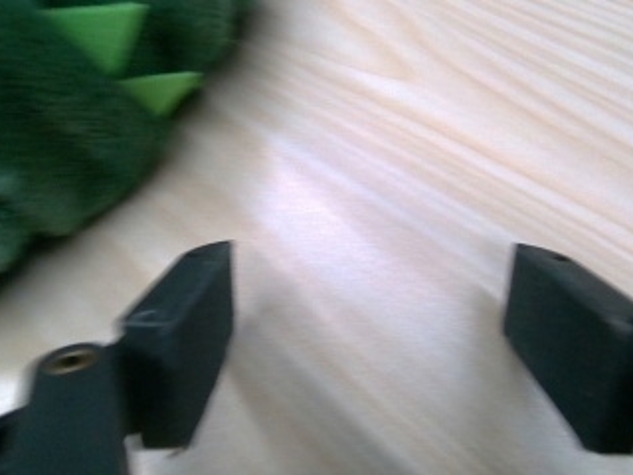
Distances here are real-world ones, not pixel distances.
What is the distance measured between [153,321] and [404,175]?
0.086 meters

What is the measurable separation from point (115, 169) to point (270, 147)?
44 mm

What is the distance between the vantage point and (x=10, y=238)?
0.101 metres

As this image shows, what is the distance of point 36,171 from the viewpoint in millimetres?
98

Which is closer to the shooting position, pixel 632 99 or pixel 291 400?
pixel 291 400

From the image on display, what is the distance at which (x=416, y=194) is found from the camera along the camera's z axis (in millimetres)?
123

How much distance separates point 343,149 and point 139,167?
2.36 inches

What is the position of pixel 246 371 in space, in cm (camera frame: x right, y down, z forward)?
(-1.7, 3.2, 10.3)

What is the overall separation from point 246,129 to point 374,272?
62mm

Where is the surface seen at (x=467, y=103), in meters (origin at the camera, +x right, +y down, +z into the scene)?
(0.049, -0.044, 0.139)

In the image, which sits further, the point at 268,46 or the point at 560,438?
the point at 268,46

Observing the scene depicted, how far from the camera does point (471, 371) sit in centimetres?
10.0

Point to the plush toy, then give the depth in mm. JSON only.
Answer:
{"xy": [16, 127], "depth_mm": 91}

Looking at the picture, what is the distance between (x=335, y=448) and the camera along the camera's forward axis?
9.4 centimetres

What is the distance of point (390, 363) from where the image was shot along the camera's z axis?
0.335 ft

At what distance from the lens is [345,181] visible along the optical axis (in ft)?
0.415

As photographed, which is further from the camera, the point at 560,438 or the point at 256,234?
the point at 256,234

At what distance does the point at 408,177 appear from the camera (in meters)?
0.126
